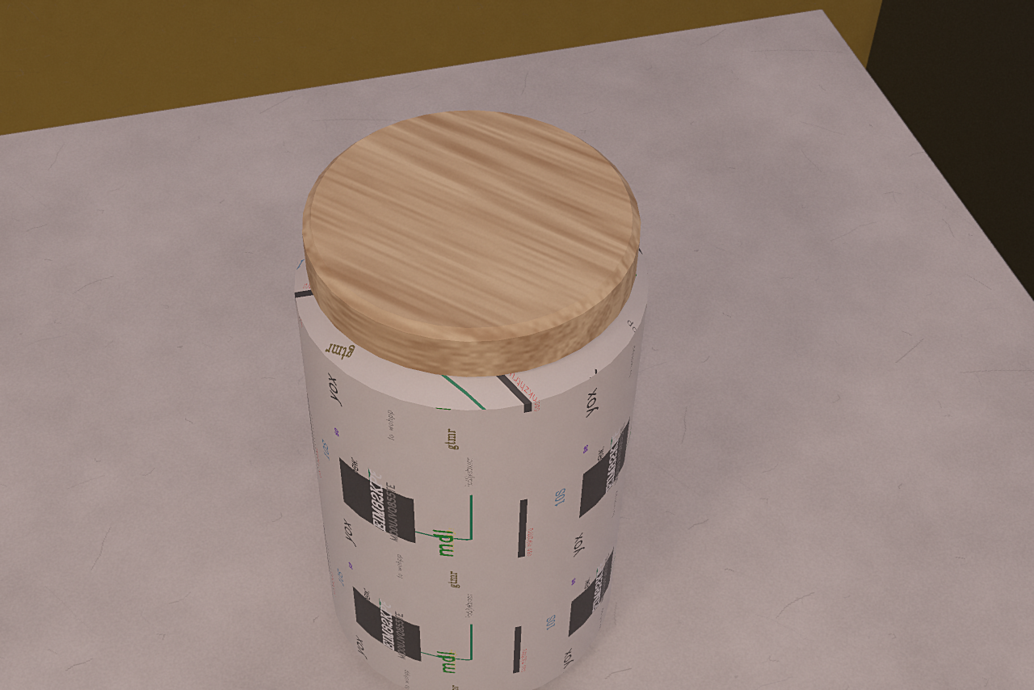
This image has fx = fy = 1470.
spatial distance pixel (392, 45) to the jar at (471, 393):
170.2 cm
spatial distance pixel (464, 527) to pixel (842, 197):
27.3 cm
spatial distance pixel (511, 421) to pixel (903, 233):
27.7 cm
